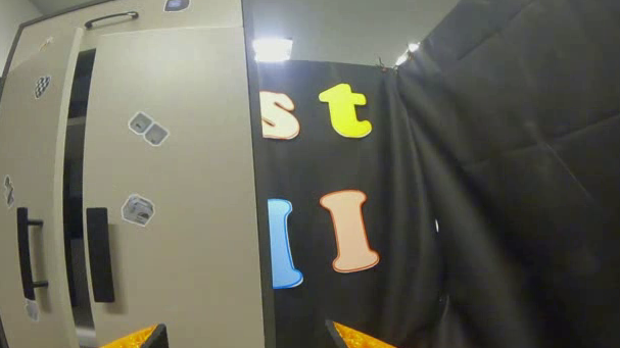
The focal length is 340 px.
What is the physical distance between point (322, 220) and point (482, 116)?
63.2cm

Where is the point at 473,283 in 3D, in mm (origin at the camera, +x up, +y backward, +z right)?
(-377, -902, 545)

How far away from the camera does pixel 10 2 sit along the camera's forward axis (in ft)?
4.629

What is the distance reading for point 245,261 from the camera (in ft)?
1.333

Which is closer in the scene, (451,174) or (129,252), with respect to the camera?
(129,252)

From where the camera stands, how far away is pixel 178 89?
1.372 ft

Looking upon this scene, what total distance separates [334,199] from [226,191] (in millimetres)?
702

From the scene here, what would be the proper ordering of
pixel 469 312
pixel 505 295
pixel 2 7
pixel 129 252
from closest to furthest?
pixel 129 252
pixel 505 295
pixel 469 312
pixel 2 7

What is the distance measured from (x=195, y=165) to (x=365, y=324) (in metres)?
0.893

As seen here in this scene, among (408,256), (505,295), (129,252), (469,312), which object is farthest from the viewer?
(408,256)

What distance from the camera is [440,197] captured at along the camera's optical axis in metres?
1.086

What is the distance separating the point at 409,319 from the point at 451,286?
200 mm

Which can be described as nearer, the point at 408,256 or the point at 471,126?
the point at 471,126

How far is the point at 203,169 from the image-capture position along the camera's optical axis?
0.407 meters

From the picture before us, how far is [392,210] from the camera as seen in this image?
3.729 ft

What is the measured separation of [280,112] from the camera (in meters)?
1.145

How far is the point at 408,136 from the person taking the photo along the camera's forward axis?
1.253 m

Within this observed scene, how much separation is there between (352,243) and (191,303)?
0.748m

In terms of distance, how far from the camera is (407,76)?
1.270 m

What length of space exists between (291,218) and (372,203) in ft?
0.990

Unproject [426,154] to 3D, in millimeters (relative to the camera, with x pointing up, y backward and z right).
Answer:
(84, -1167, 441)

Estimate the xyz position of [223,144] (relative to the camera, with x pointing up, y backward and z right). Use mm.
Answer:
(46, -424, -116)

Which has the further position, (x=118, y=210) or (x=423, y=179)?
(x=423, y=179)
